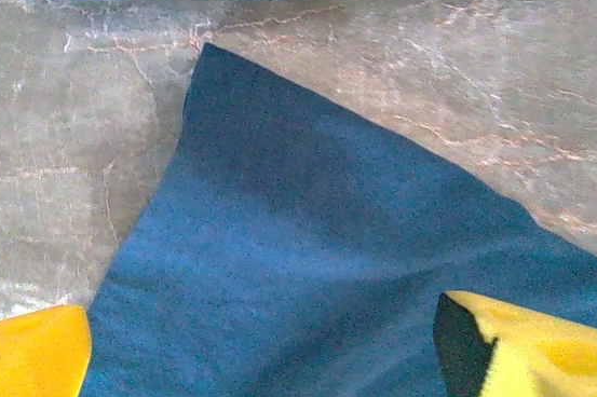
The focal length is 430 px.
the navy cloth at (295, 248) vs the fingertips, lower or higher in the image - higher
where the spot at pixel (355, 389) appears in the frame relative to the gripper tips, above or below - below
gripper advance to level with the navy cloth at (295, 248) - 0.07m
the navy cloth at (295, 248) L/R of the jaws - right
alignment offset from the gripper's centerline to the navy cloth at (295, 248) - right 0.01m; down 0.03m
